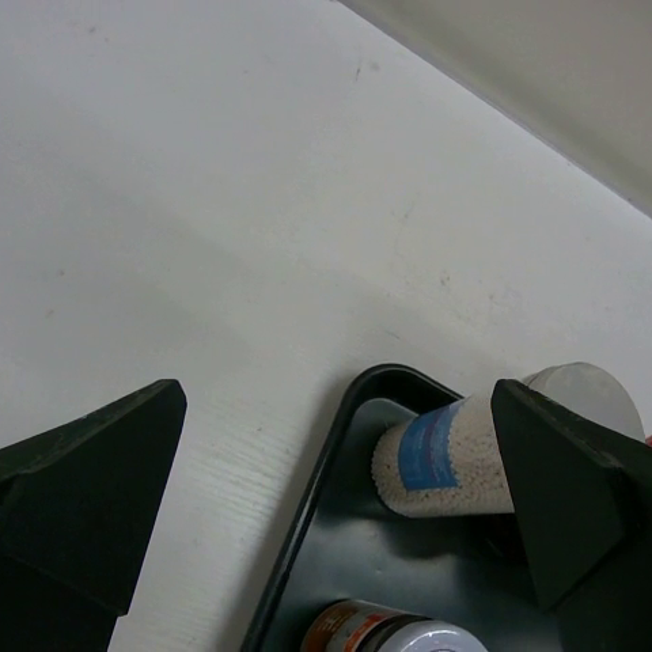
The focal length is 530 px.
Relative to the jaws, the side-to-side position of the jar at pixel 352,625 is 0.5 centimetres to the right.
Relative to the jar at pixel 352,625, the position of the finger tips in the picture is higher.
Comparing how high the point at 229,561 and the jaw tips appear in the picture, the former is lower.
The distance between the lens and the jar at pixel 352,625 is 24.4 centimetres.
